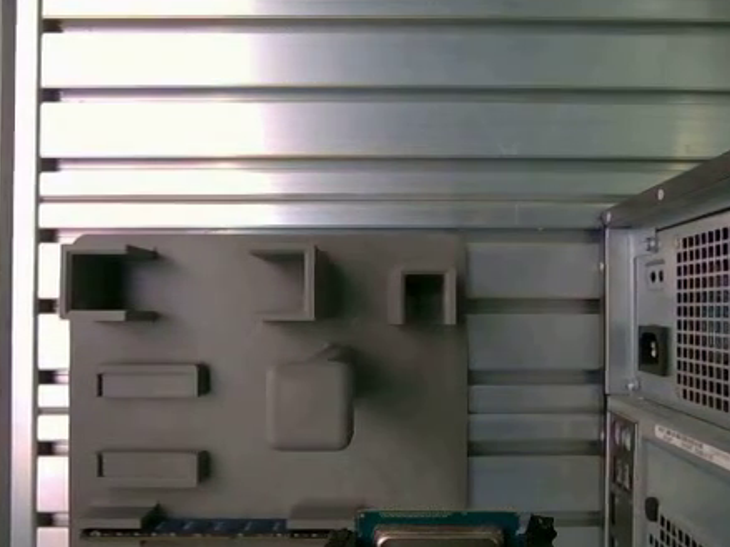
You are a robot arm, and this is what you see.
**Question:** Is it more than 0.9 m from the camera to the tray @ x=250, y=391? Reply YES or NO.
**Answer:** NO

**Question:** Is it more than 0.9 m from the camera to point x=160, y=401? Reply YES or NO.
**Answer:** NO

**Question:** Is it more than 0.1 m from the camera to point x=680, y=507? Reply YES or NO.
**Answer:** YES

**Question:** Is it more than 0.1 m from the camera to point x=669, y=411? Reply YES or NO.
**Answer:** YES

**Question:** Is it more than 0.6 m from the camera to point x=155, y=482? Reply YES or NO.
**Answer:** NO

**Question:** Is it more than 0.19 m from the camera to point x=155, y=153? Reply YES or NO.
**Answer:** YES

